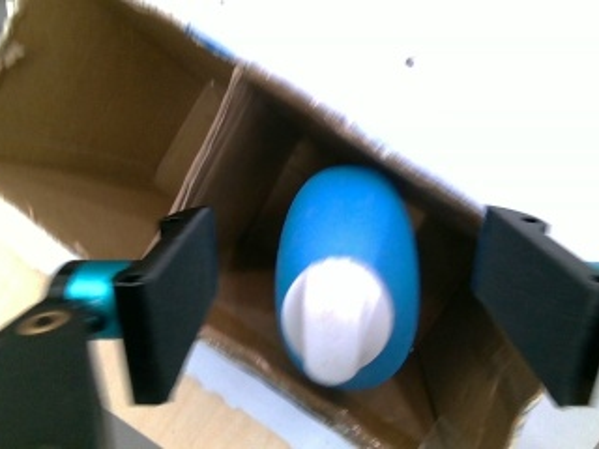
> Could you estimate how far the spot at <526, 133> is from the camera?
Roughly 28.8 cm from the viewpoint.
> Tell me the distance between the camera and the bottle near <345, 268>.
12.7 cm or so.
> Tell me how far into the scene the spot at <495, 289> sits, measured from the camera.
10.1 cm, roughly.
